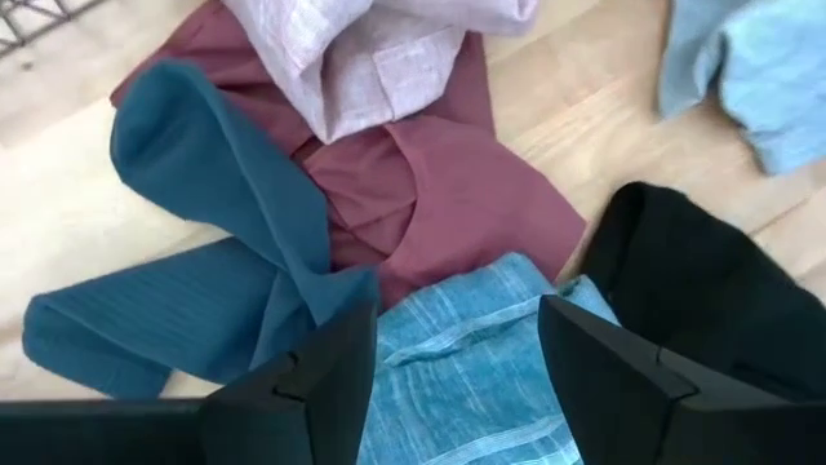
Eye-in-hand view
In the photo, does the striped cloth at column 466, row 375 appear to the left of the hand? no
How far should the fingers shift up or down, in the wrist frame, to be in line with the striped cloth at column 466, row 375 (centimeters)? down by 8.8 cm
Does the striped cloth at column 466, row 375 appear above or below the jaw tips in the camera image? below
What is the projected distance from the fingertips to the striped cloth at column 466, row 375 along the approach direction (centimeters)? approximately 8.6 cm
